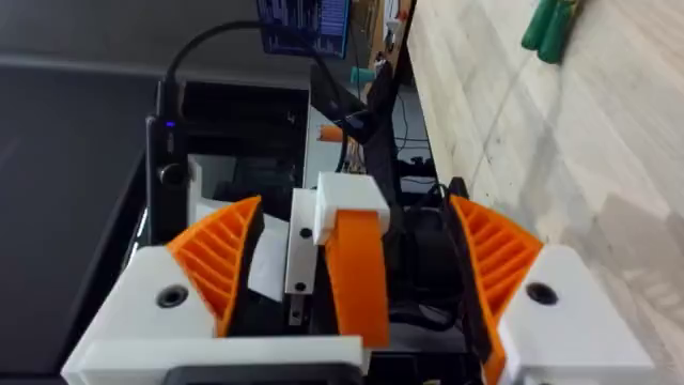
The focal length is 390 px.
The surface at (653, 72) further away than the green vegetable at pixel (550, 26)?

No

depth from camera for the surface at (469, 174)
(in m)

0.46 meters

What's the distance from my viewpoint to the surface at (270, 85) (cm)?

292 centimeters

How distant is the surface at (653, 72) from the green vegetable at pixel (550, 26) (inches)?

3 inches

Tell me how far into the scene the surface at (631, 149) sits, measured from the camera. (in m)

0.23 meters

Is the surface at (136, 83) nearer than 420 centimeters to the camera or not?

Yes

